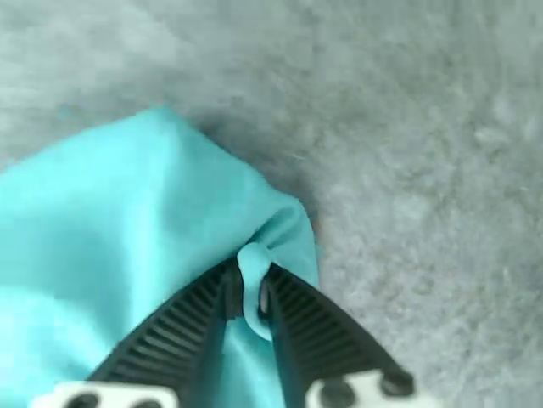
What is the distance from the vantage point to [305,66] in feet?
0.475

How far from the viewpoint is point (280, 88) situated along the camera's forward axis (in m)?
0.148

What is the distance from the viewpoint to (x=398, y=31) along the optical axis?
0.455 ft

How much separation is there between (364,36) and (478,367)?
0.157 m

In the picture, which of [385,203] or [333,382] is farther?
[385,203]

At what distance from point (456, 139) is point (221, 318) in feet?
0.364

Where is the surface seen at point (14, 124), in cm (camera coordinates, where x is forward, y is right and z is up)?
(16.2, -10.8, 3.4)

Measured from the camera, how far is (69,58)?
0.151m

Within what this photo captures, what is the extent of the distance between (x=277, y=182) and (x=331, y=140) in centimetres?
2.8

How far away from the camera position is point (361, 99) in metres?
0.147

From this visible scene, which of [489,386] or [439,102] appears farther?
[489,386]

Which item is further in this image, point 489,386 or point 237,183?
point 489,386

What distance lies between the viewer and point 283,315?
10.4 cm

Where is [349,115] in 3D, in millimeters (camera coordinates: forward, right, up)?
(149, 31, 35)

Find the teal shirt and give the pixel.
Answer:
[127, 255]

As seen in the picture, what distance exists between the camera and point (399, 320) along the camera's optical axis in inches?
6.97

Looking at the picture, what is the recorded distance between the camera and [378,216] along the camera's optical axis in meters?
0.162

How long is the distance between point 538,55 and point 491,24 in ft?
0.069
